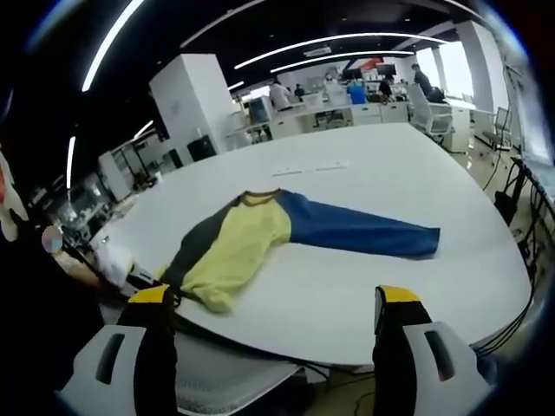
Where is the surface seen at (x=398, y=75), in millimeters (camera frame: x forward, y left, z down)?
(3281, -3564, -3804)

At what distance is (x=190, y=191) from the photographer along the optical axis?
0.898 m

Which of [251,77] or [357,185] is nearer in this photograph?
[357,185]

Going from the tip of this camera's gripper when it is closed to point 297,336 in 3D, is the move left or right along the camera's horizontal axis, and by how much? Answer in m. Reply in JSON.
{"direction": "right", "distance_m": 0.022}

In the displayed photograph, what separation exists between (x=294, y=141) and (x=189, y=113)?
8.424 ft

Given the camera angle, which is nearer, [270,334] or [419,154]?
[270,334]

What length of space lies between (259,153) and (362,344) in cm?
103.4

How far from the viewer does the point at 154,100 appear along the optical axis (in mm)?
2606

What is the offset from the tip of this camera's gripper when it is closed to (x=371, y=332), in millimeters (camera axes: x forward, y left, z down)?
(53, -121, 113)

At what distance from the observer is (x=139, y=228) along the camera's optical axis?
30.02 inches

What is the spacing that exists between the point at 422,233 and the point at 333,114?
491.1cm

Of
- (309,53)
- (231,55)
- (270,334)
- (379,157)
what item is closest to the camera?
(270,334)

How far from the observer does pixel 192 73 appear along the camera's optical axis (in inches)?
88.77

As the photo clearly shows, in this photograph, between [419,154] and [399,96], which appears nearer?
[419,154]

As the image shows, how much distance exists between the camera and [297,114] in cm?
228.6

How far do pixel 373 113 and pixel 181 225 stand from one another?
2394 millimetres

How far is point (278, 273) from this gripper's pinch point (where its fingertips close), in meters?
0.210

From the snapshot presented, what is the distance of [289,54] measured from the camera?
174.78 inches

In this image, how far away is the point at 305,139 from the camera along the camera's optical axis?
1.028m

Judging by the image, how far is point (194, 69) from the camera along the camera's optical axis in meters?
2.284

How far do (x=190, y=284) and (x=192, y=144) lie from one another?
292.2 centimetres

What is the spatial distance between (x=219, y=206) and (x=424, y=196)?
2.098ft

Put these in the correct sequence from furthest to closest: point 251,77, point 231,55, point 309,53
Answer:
point 251,77, point 309,53, point 231,55

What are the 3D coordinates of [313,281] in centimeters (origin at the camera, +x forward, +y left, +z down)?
(28.8, -6.7, 12.3)

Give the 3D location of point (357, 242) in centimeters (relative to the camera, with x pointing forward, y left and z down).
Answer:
(31.9, -15.9, 6.4)

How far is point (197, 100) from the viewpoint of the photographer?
96.53 inches

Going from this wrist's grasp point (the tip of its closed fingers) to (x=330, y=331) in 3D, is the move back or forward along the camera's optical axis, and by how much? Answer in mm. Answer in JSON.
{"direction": "forward", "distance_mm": 78}
